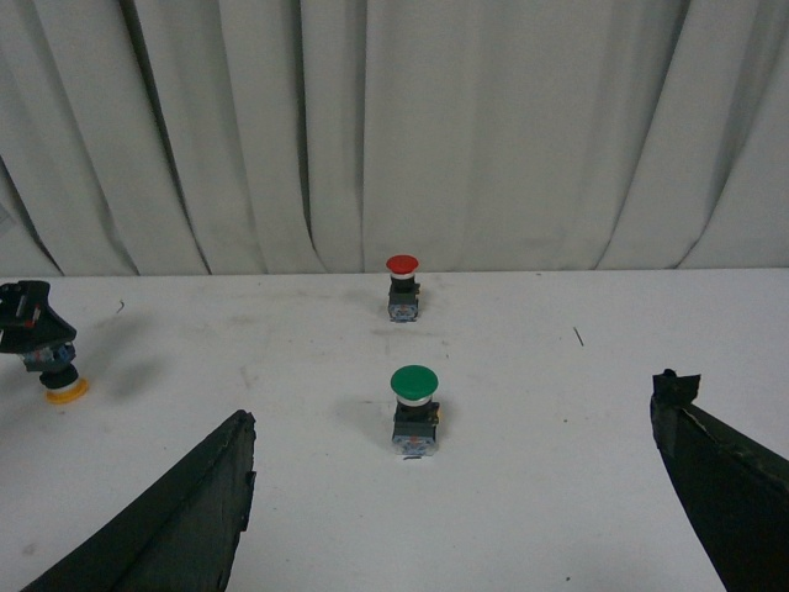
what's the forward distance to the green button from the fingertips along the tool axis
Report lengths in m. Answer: 0.233 meters.
